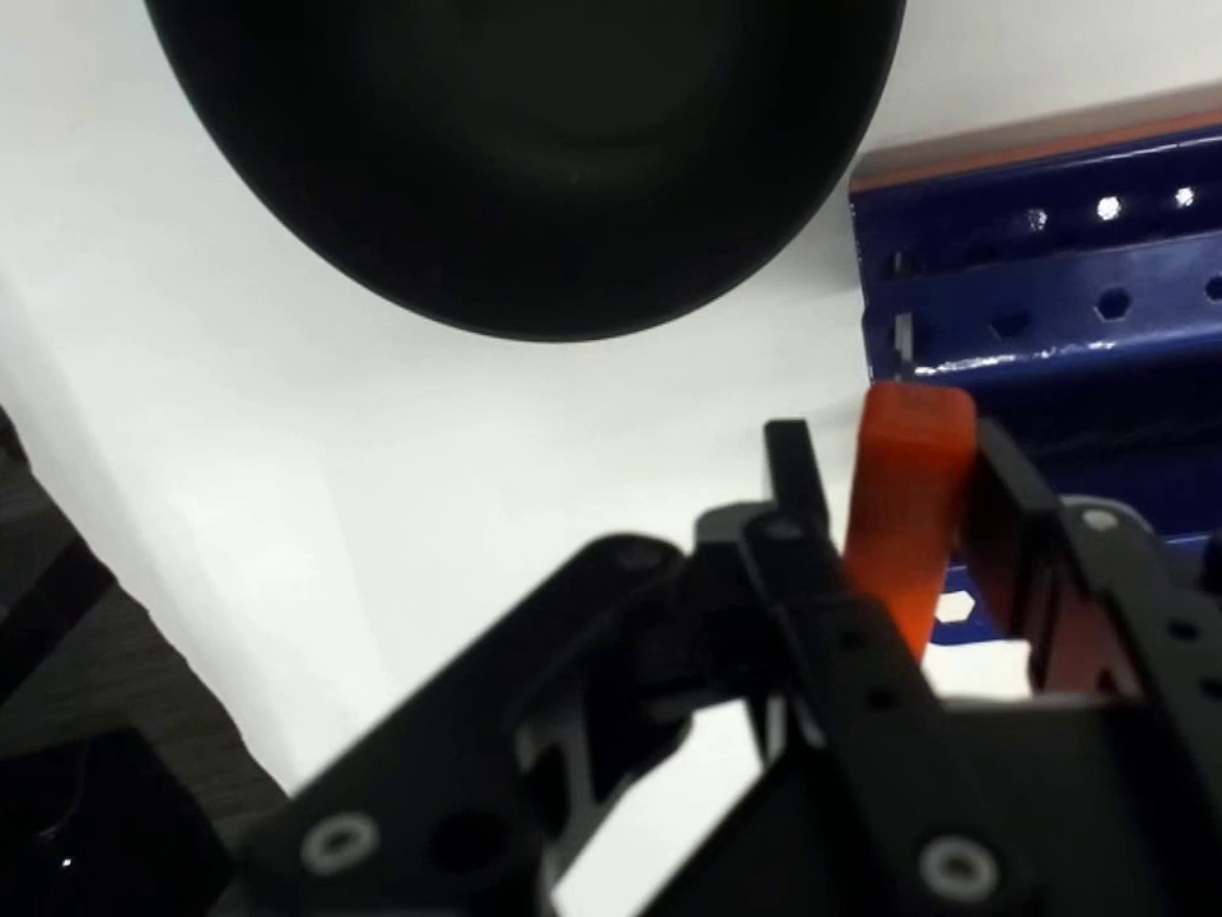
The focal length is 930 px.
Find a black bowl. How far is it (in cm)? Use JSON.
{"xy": [546, 161], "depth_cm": 29.7}
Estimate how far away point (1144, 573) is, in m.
0.109
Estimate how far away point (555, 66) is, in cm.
28.9
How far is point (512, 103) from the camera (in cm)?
29.4
